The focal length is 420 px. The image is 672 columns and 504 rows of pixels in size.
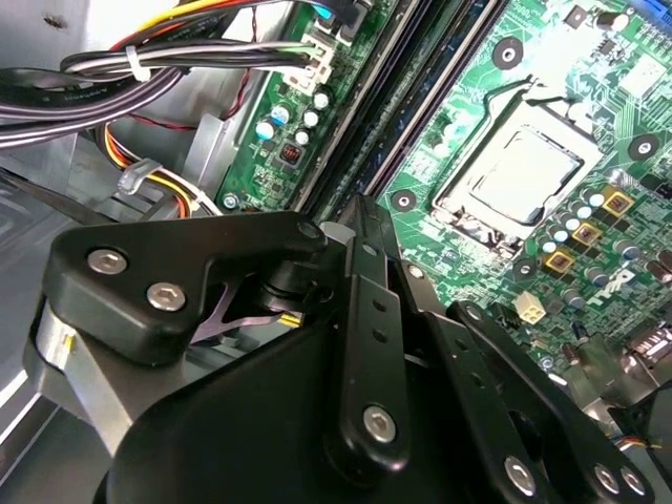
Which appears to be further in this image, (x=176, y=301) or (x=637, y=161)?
(x=637, y=161)

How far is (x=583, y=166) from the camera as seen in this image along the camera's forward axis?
0.181 m

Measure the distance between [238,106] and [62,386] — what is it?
0.147 m

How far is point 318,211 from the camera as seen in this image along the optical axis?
0.677 ft

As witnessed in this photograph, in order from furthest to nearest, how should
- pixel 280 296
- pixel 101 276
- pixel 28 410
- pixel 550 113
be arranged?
pixel 550 113
pixel 28 410
pixel 280 296
pixel 101 276

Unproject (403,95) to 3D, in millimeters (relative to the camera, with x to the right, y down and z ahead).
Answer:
(29, -64, 172)

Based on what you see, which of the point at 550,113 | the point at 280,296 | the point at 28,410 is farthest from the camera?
the point at 550,113

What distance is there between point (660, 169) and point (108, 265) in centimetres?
22.1

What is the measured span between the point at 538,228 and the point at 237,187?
14.8 centimetres

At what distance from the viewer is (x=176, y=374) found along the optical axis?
2.81 inches

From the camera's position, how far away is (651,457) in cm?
18.0

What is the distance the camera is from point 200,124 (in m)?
0.205

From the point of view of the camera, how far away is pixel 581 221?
0.639 ft

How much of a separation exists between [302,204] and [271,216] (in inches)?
3.21

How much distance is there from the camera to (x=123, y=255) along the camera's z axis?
0.076 metres

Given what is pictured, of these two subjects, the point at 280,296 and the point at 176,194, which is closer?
the point at 280,296

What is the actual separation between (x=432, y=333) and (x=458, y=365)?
12 mm

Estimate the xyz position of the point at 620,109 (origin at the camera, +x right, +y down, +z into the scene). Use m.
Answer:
(0.120, -0.059, 0.173)

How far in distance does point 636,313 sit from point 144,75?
0.858 feet

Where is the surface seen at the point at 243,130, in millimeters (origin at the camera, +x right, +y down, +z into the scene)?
(-44, -57, 198)

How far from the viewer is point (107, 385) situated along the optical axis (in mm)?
65

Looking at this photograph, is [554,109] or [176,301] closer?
[176,301]

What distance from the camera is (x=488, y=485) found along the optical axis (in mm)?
61
